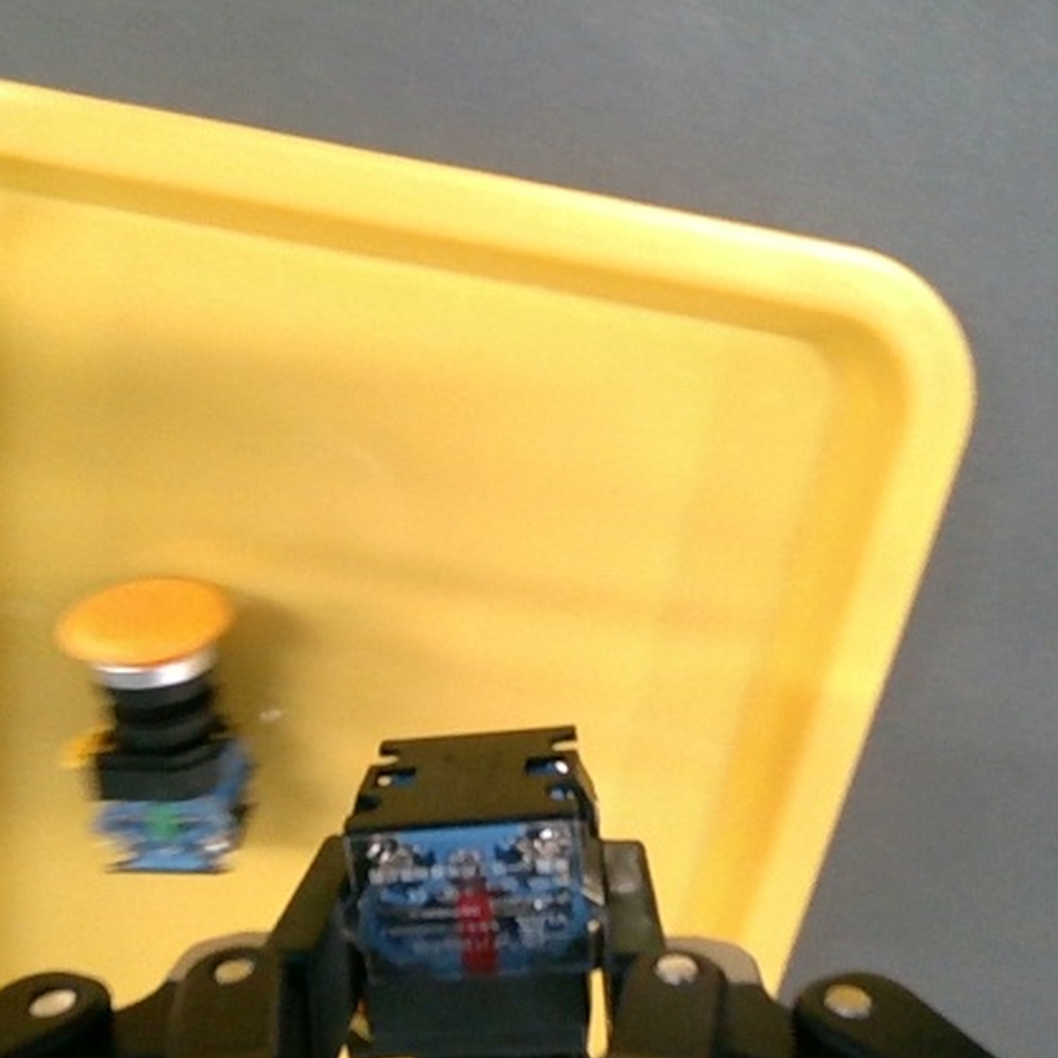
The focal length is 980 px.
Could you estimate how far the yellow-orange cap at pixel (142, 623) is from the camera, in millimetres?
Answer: Approximately 246 millimetres.
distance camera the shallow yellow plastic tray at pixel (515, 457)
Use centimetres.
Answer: The shallow yellow plastic tray at pixel (515, 457) sits about 25.4 centimetres away.
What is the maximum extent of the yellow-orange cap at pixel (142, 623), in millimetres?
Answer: close to 42 millimetres
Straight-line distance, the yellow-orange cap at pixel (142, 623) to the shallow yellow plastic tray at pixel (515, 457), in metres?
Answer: About 0.104 metres.
